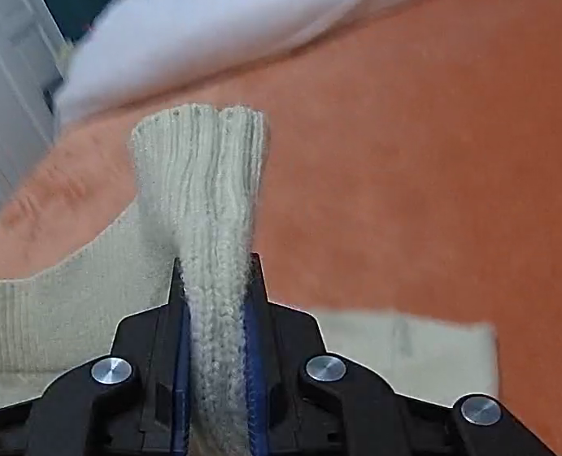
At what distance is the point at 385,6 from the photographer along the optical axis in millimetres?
1012

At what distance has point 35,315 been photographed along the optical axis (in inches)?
6.85

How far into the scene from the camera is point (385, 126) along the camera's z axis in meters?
0.650

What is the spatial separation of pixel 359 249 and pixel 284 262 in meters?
0.079

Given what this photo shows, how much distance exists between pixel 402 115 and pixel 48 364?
583 millimetres

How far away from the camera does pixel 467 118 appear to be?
1.946ft

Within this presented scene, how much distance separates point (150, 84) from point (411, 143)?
714mm

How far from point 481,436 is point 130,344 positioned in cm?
6.6

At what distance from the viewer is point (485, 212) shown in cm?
45.9

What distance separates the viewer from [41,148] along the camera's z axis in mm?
1865

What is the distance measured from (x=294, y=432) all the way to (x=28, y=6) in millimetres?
2362

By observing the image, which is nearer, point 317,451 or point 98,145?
point 317,451

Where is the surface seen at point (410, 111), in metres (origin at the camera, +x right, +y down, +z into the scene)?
(0.178, -0.152, 0.655)

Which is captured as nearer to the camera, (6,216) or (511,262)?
(511,262)

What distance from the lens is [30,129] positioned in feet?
5.964

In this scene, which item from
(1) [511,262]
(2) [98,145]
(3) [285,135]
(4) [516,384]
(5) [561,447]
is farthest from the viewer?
(2) [98,145]

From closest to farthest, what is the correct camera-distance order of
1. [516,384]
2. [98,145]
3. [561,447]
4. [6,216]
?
1. [561,447]
2. [516,384]
3. [6,216]
4. [98,145]

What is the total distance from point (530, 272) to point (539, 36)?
490 millimetres

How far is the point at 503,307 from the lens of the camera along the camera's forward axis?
1.219 ft

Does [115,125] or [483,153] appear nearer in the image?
[483,153]

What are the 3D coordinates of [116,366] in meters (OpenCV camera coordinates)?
(-0.028, 0.025, 0.083)

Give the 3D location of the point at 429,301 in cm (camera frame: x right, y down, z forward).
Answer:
(12.5, 6.4, 40.9)

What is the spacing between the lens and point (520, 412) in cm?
29.8
